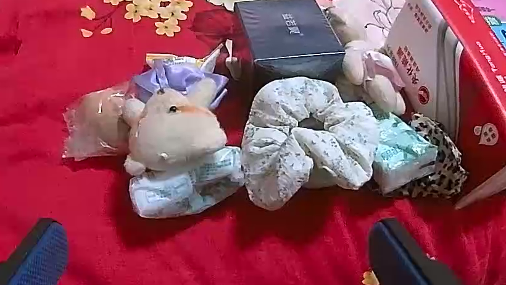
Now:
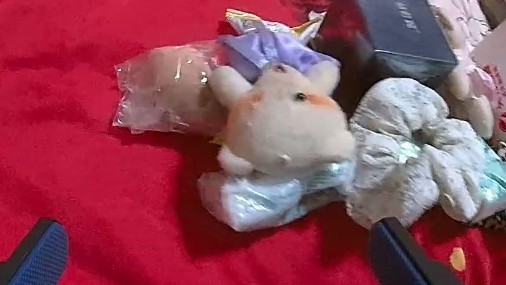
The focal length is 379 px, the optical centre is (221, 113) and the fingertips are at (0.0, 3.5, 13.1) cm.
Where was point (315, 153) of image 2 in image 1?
[186, 149]
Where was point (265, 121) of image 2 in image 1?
[146, 131]
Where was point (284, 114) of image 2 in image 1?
[160, 124]
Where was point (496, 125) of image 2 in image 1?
[413, 100]
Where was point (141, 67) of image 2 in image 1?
[78, 110]
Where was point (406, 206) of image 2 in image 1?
[281, 181]
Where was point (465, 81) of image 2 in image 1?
[359, 67]
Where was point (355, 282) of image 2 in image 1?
[278, 261]
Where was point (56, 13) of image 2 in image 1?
[19, 82]
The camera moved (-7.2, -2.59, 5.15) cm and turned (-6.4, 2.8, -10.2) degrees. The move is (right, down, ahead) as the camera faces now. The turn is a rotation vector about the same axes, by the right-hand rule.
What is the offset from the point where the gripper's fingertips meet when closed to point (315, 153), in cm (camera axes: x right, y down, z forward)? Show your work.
Same point in image 1: (186, 149)
Lens distortion: small
Corrected for the turn = (186, 149) rotated by (6.4, -2.8, 10.2) degrees = (165, 98)
Disparity in x = 165 − 315 = -150 px
Pixels from centre = 165 − 221 = -56 px
Depth = (focal length × move right − pixels from centre × move ahead) ÷ disparity = (379 × (-7.2) − (-56) × 5.15) ÷ (-150) = (-2728.8 − (-288.4)) ÷ (-150) = -2440.4 ÷ (-150) = 16.3 cm
Right of the camera = (x − centre x) × depth ÷ focal length = (315 − 221) × 16.3 ÷ 379 = 4.0 cm
Down from the camera = (y − centre y) × depth ÷ focal length = (153 − 113) × 16.3 ÷ 379 = 1.7 cm
Offset = (right, down, depth) − fingertips = (4.0, 1.7, 16.3) − (0.0, 3.5, 13.1) = (4.0, -1.8, 3.2) cm
Between the fingers? no
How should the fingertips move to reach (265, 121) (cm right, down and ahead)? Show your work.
Same point in image 1: (146, 131)
Lens distortion: small
Corrected for the turn = (146, 131) rotated by (6.4, -2.8, 10.2) degrees = (128, 73)
Disparity in x = 128 − 265 = -137 px
Pixels from centre = 128 − 221 = -93 px
Depth = (focal length × move right − pixels from centre × move ahead) ÷ disparity = (379 × (-7.2) − (-93) × 5.15) ÷ (-137) = (-2728.8 − (-478.95)) ÷ (-137) = -2249.85 ÷ (-137) = 16.4 cm
Right of the camera = (x − centre x) × depth ÷ focal length = (265 − 221) × 16.4 ÷ 379 = 1.9 cm
Down from the camera = (y − centre y) × depth ÷ focal length = (121 − 113) × 16.4 ÷ 379 = 0.3 cm
Offset = (right, down, depth) − fingertips = (1.9, 0.3, 16.4) − (0.0, 3.5, 13.1) = (1.9, -3.2, 3.3) cm
Between the fingers? no
